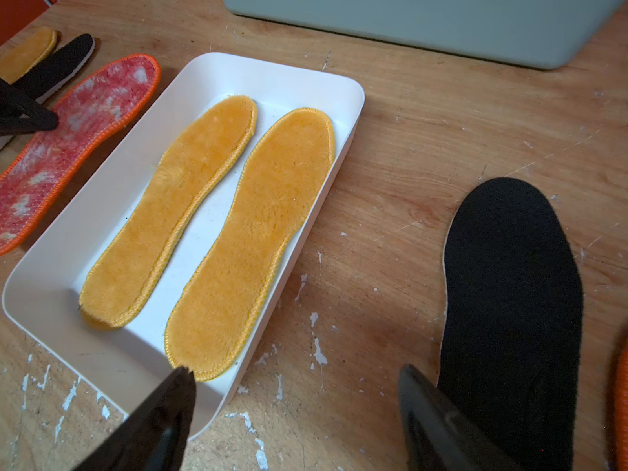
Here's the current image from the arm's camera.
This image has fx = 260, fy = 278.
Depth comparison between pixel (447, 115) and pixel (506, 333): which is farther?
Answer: Pixel (447, 115)
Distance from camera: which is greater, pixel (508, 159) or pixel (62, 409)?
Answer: Pixel (508, 159)
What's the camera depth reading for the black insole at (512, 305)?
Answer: 183 mm
